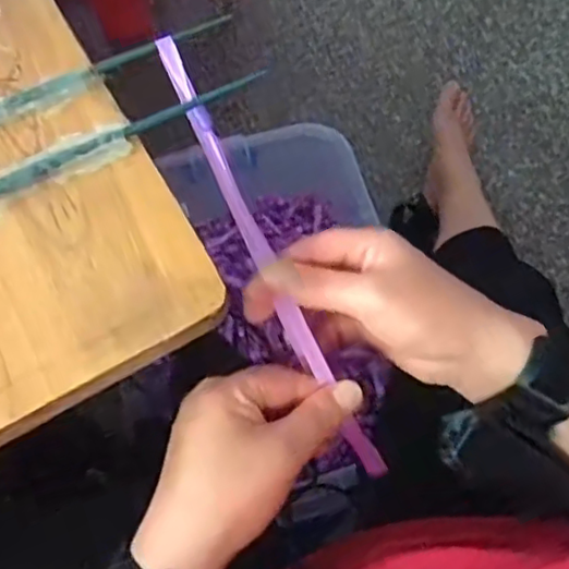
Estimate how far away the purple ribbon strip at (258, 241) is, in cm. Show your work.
Opposite edges: (157, 42), (373, 476)
Real size ≈ 27.4 cm
Apparent size = √((373 - 157)² + (476 - 42)²) = 485 px
Focal length ≈ 680 px
Distance = focal length · real size / apparent size = 680 · 27.4 / 485 = 38.4 cm
